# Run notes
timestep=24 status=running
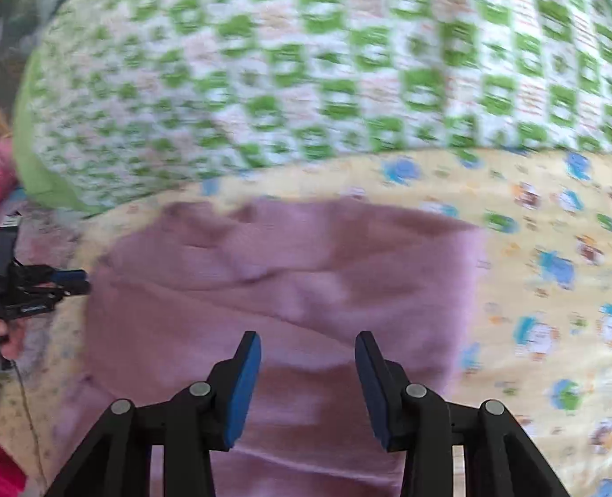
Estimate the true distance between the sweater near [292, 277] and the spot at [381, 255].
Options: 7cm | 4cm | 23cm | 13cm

7cm

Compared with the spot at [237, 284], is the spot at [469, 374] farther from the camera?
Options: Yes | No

No

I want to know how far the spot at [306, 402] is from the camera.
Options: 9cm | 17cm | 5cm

17cm

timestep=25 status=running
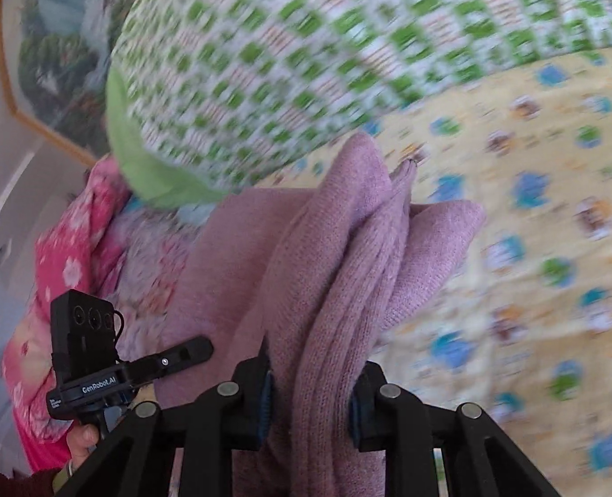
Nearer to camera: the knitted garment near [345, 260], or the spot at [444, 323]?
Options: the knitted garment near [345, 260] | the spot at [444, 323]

the knitted garment near [345, 260]

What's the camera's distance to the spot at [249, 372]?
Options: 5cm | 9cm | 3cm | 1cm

9cm

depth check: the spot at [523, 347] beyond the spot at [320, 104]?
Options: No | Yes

No

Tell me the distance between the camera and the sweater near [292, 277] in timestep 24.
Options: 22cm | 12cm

22cm

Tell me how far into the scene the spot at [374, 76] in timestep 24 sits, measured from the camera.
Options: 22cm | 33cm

22cm

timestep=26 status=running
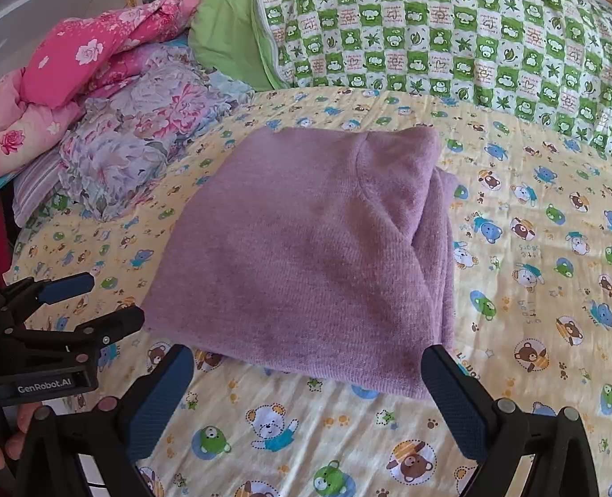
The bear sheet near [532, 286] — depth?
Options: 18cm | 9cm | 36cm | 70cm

18cm

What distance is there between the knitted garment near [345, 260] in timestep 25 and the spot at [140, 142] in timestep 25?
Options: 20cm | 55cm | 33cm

55cm

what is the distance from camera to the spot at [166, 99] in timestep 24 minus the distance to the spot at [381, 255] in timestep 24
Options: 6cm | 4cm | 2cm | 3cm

6cm

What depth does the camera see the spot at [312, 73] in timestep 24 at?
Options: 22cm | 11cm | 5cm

22cm

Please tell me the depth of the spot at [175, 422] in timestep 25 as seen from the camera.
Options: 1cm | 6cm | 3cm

6cm

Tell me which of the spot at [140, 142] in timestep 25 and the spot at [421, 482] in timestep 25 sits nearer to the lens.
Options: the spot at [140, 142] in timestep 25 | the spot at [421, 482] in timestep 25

the spot at [421, 482] in timestep 25

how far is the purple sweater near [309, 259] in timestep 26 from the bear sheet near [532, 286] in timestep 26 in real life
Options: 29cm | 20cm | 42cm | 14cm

20cm

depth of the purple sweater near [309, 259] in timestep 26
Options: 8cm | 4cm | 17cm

17cm

